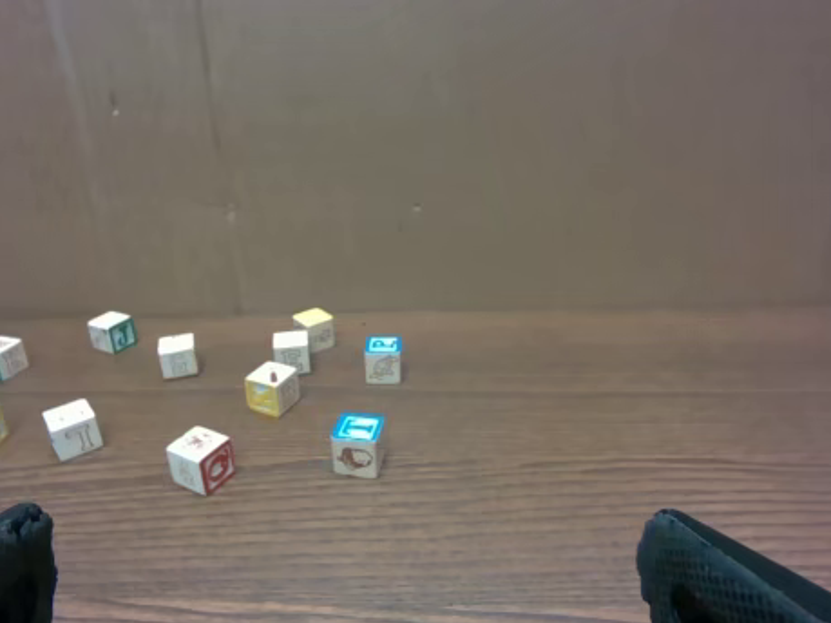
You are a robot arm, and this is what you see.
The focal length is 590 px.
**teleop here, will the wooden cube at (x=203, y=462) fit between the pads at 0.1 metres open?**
yes

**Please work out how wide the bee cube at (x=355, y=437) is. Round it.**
0.03 metres

